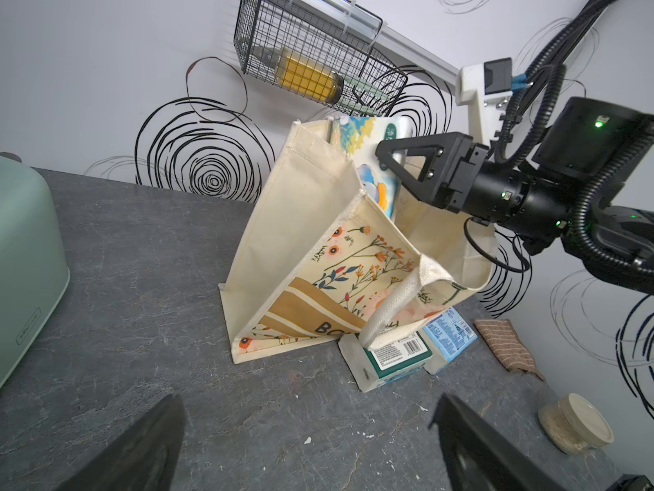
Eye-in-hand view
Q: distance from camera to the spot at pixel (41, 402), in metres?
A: 0.273 metres
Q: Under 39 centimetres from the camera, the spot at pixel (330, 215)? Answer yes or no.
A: yes
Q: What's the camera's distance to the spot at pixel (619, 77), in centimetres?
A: 66.2 centimetres
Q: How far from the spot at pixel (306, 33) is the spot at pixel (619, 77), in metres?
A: 0.710 metres
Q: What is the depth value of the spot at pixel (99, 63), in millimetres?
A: 467 millimetres
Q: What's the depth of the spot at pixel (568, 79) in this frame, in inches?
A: 29.1 inches
